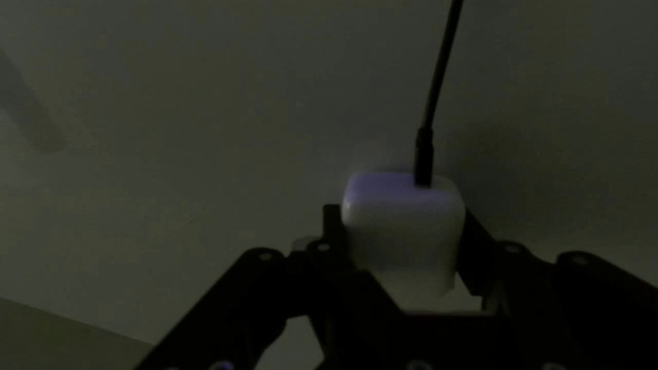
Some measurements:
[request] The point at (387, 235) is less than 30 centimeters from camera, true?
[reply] Yes
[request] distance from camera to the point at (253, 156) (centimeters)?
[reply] It's about 17.5 centimeters away.
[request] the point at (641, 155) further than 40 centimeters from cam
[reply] No
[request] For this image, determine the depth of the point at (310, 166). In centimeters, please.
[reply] 17.2 centimeters, roughly.
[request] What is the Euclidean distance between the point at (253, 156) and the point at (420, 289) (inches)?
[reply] My estimate is 3.7 inches.
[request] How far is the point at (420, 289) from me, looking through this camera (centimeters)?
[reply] I'd estimate 15.2 centimeters.
